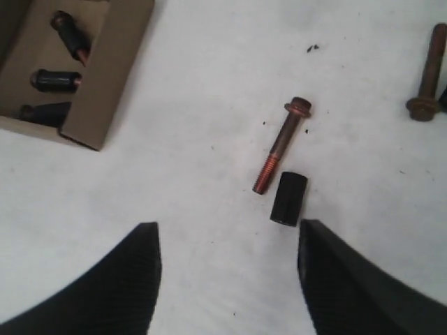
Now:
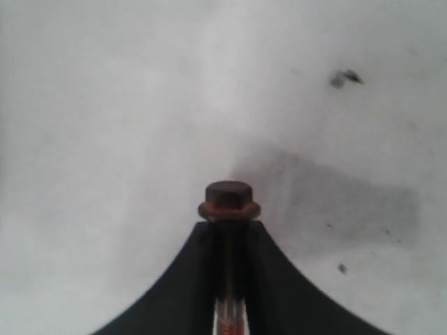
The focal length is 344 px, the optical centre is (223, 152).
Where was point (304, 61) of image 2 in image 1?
[298, 42]
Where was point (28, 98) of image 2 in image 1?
[169, 56]
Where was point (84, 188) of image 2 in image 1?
[185, 97]
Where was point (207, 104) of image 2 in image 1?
[251, 59]
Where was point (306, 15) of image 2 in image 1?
[300, 24]
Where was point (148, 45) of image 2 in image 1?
[228, 35]
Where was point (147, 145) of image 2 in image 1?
[219, 77]
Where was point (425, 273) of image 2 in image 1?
[354, 141]
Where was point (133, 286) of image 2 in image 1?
[199, 147]
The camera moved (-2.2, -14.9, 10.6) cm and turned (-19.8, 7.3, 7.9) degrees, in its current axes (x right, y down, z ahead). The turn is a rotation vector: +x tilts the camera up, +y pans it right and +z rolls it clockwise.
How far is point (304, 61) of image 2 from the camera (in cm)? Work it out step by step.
Same point in image 1: (298, 42)
Lens distortion: small
With the camera's turn undone = (298, 42) rotated by (19.8, -7.3, -7.9) degrees = (235, -117)
Shift in y = -117 − 61 = -178 px
Pixels from centre = -117 − 152 = -269 px
Depth = (focal length × move down − pixels from centre × move ahead) / shift = (344 × (-14.9) − (-269) × 10.6) / (-178) = (-5125.6 − (-2851.4)) / (-178) = -2274.2 / (-178) = 12.8 cm
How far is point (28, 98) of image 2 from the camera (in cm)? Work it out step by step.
Same point in image 1: (169, 56)
Lens distortion: small
With the camera's turn undone = (169, 56) rotated by (19.8, -7.3, -7.9) degrees = (83, -84)
Shift in y = -84 − 98 = -182 px
Pixels from centre = -84 − 152 = -236 px
Depth = (focal length × move down − pixels from centre × move ahead) / shift = (344 × (-14.9) − (-236) × 10.6) / (-182) = (-5125.6 − (-2501.6)) / (-182) = -2624 / (-182) = 14.4 cm
